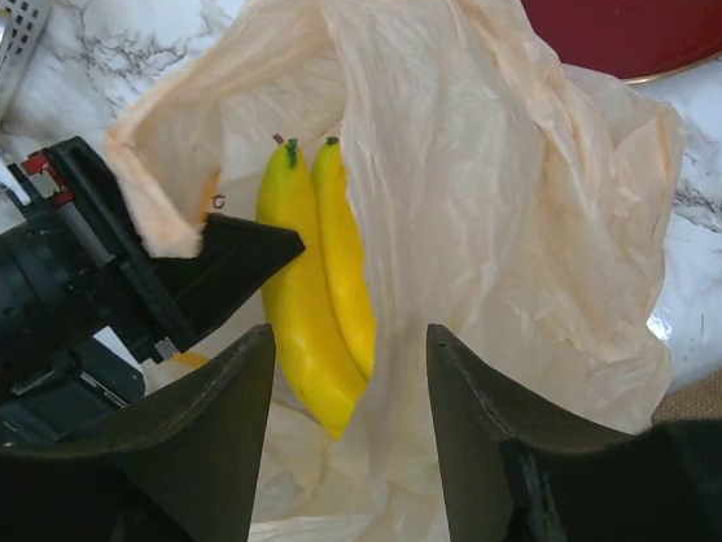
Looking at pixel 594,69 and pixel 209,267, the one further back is pixel 594,69.
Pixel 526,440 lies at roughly 6 cm from the camera.
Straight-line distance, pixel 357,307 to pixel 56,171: 15 cm.
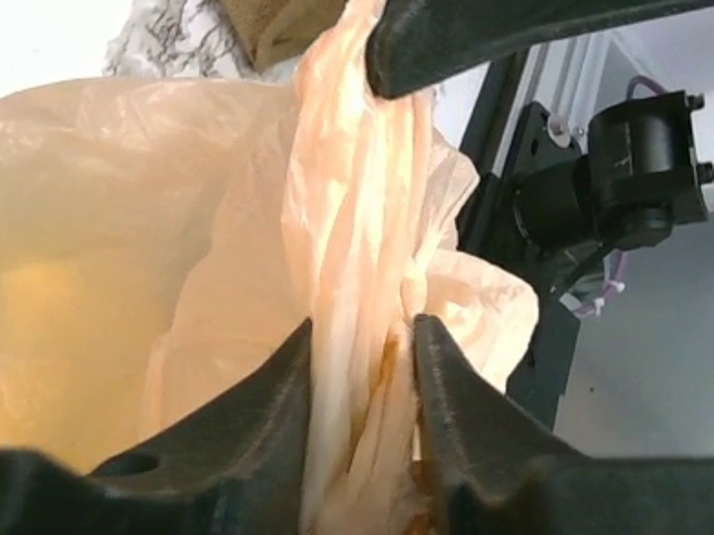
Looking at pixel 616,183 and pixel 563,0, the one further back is pixel 616,183.
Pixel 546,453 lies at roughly 8 cm from the camera.
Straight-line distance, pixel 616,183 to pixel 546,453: 39 cm.
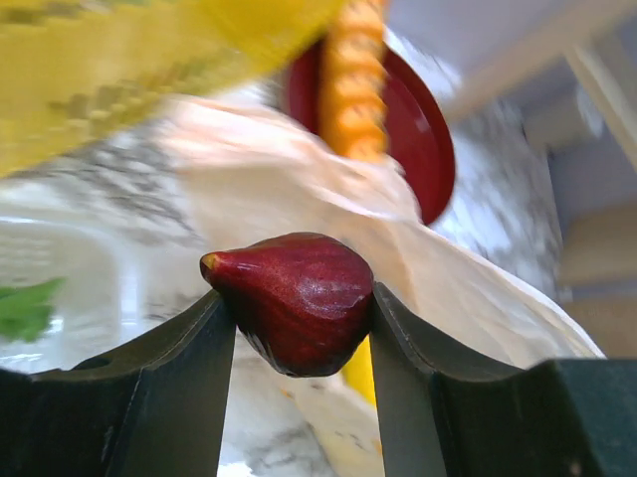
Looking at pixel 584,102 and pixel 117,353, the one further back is pixel 584,102.
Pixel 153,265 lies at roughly 34 cm from the camera.
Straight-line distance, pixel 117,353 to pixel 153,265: 28 cm.
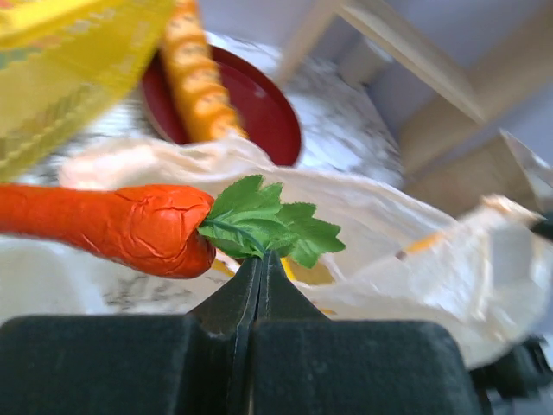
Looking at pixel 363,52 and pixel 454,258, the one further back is pixel 363,52.
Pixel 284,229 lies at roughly 14 cm from the camera.
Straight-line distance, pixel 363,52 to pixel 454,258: 77 cm.
